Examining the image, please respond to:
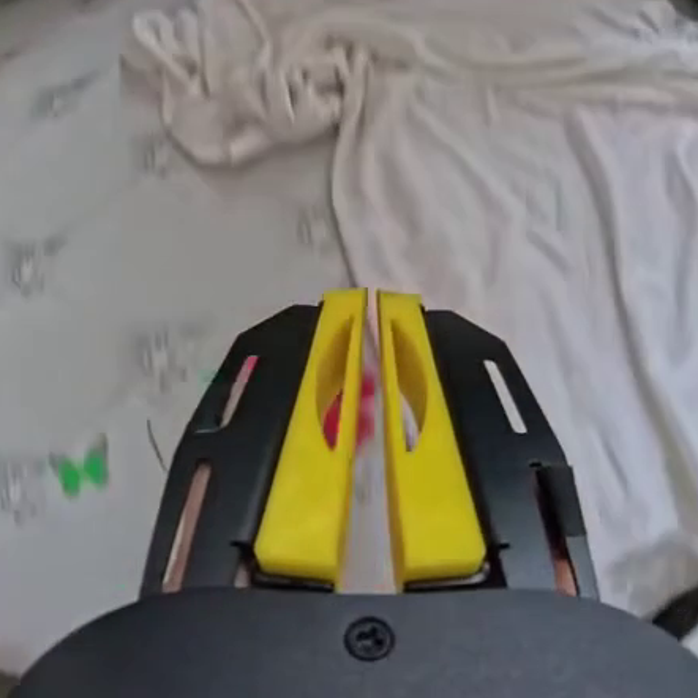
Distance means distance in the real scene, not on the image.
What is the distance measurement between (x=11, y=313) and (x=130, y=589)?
0.183 m

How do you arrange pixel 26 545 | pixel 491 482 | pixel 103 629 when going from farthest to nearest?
pixel 26 545 → pixel 491 482 → pixel 103 629

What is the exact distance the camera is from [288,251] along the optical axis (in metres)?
0.258

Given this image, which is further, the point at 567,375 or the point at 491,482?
the point at 567,375

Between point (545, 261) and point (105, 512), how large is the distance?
0.296 meters

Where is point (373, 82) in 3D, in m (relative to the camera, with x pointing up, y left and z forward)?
(0.189, -0.016, 0.281)

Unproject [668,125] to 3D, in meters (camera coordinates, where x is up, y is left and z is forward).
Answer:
(0.180, -0.267, 0.278)

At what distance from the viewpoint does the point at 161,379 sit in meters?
0.238

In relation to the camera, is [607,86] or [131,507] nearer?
[131,507]

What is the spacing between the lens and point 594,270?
25.4 centimetres

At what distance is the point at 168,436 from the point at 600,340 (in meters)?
0.258

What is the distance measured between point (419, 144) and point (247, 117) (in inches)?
4.59

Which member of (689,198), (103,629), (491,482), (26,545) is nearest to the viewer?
(103,629)

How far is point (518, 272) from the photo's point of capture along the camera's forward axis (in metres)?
0.253

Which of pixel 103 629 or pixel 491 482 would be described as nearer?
pixel 103 629

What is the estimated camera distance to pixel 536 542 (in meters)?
0.065

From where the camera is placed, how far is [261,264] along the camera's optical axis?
25.6 cm

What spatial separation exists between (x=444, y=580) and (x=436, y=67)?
0.330 metres

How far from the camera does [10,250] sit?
250mm

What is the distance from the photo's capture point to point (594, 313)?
249 millimetres

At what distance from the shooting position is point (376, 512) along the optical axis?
227mm

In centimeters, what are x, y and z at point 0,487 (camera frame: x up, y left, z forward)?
(-8.9, 20.8, 21.5)

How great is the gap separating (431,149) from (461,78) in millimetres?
75
